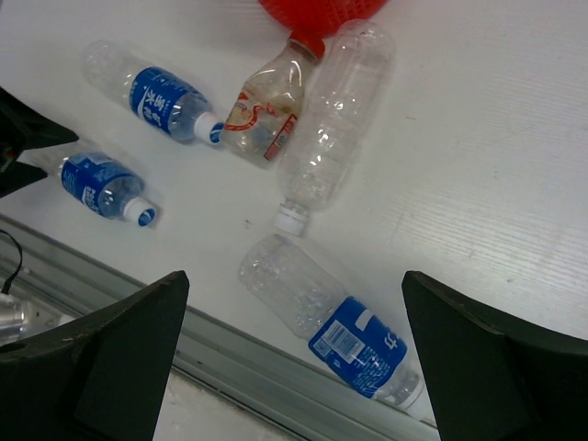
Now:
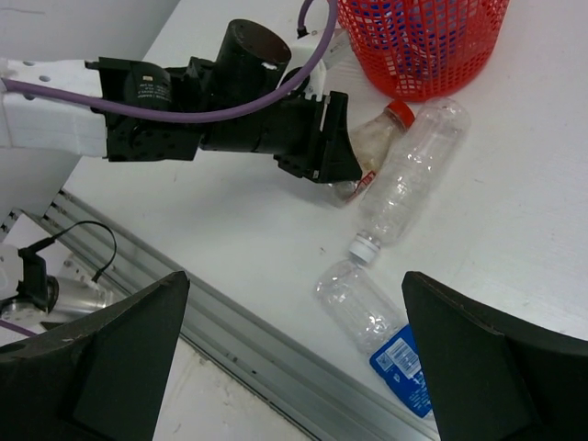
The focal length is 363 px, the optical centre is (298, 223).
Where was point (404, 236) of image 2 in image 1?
[335, 195]
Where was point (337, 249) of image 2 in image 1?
[263, 221]
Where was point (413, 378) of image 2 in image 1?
[354, 362]
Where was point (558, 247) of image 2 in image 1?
[501, 186]
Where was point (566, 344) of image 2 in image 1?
on the gripper
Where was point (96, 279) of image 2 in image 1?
[6, 290]
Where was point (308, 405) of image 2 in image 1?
[258, 392]
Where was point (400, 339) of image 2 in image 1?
[335, 322]
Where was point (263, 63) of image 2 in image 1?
moved
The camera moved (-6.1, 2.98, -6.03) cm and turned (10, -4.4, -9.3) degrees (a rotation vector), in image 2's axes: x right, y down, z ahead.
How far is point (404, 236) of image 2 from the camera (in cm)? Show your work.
Match in image 1: (335, 195)
Lens distortion: small
Corrected for the turn = (335, 195) rotated by (-10, 4.4, 9.3) degrees = (362, 267)
Disparity in x = 362 - 404 = -42 px
Pixels from centre = 362 - 298 = 64 px
Depth = (focal length * move right - pixels from centre * move ahead) / disparity = (363 * (-6.1) - 64 * (-6.03)) / (-42) = (-2214.3 - (-385.92)) / (-42) = -1828.38 / (-42) = 43.5 cm
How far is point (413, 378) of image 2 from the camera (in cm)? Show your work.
Match in image 1: (354, 362)
Lens distortion: small
Corrected for the turn = (354, 362) rotated by (-10, 4.4, 9.3) degrees = (358, 454)
Disparity in y = 454 - 378 = 76 px
Pixels from centre = 454 - 223 = 231 px
Depth = (focal length * move down - pixels from centre * move ahead) / disparity = (363 * 2.98 - 231 * (-6.03)) / 76 = (1081.74 - (-1392.93)) / 76 = 2474.67 / 76 = 32.6 cm
